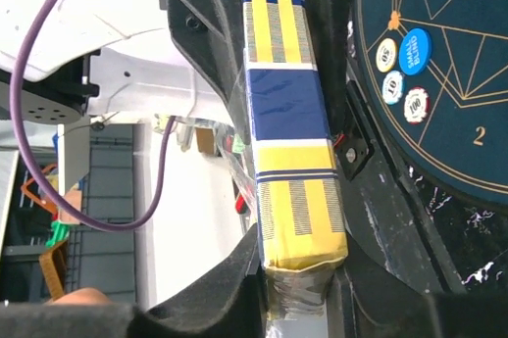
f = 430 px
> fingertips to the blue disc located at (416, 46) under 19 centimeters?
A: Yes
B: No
B
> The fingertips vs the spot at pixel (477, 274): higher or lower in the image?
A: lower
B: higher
B
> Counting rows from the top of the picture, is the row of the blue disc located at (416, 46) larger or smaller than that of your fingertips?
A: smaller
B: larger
A
